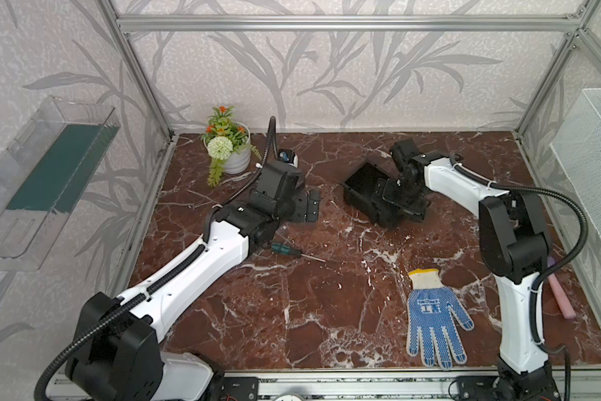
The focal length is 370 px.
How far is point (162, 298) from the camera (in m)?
0.450
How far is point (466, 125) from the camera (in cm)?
127.7
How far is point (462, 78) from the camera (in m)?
1.132
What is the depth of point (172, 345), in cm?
82.2
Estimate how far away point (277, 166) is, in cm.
63.9
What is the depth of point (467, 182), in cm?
65.8
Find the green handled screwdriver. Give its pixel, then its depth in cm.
(282, 247), 94.3 cm
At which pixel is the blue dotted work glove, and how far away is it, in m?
(433, 309), 0.863 m
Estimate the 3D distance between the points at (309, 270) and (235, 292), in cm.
18.3
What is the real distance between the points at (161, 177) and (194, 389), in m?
0.694
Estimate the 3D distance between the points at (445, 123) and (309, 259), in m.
0.672
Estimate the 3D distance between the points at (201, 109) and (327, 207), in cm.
52.9
